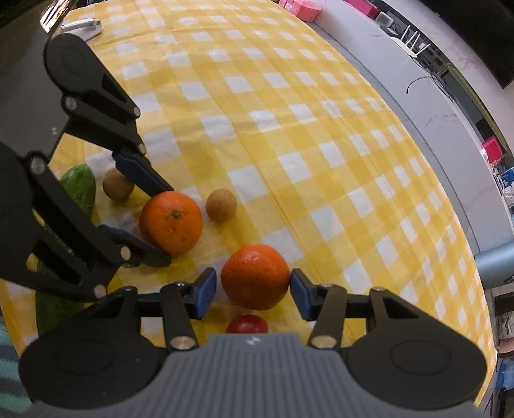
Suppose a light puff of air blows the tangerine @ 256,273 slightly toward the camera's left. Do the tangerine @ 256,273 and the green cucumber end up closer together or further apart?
closer together

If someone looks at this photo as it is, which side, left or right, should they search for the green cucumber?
left

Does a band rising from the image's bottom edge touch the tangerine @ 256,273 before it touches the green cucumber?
yes

